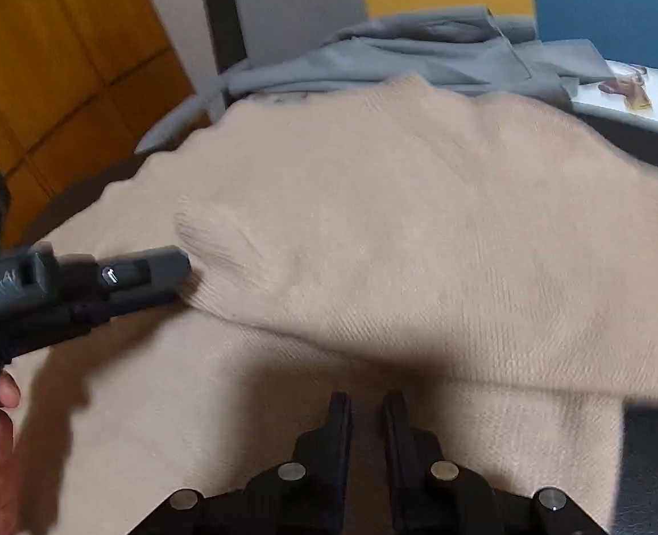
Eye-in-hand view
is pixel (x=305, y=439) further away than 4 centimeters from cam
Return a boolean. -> True
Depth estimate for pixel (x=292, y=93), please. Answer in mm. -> That's 673 millimeters.
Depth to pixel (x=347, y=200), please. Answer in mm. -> 198 millimeters or so.
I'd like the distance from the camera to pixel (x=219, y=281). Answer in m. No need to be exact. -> Maybe 0.18 meters.
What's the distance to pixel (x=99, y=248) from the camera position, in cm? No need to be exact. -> Roughly 29 centimeters from the viewpoint.
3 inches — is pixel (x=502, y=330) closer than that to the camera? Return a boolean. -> False
